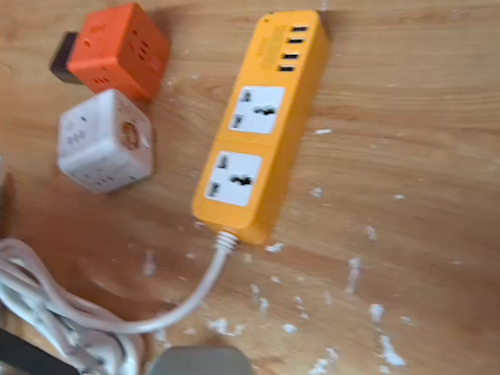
From the image, the width of the plug at (x=243, y=184) is estimated at 5.7 cm.
The overall length of the plug at (x=243, y=184) works out to 16.1 cm.
Measured from the camera, the plug at (x=243, y=184) is 28.7 cm away.
